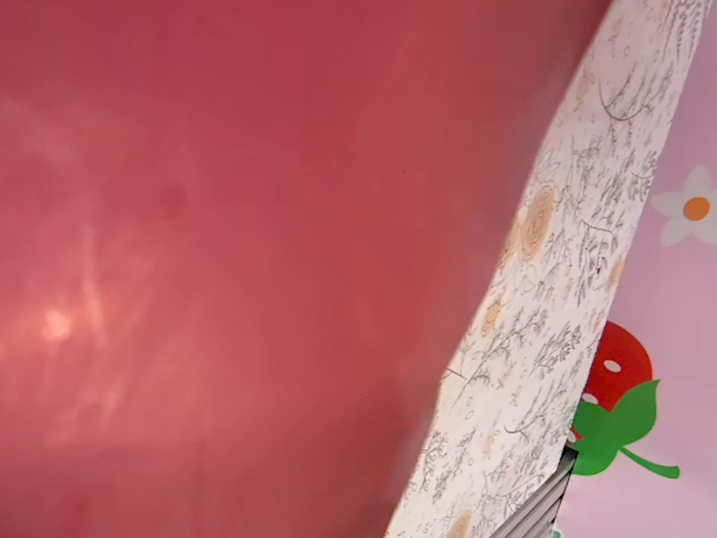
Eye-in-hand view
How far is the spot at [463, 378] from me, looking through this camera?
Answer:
The range from the camera to the spot at [463, 378] is 35.0 centimeters.
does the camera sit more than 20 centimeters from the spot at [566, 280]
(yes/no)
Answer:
yes
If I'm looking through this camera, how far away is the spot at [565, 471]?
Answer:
The distance between the lens and the spot at [565, 471] is 67.2 centimeters.
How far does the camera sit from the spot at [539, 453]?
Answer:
The spot at [539, 453] is at a depth of 55.2 centimeters.
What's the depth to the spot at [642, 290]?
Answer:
The distance from the camera to the spot at [642, 290] is 64.8 centimeters.
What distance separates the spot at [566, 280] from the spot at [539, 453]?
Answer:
The actual distance between the spot at [566, 280] and the spot at [539, 453] is close to 16.8 centimeters.
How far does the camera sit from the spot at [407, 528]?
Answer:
The spot at [407, 528] lies at roughly 34.3 centimeters from the camera.
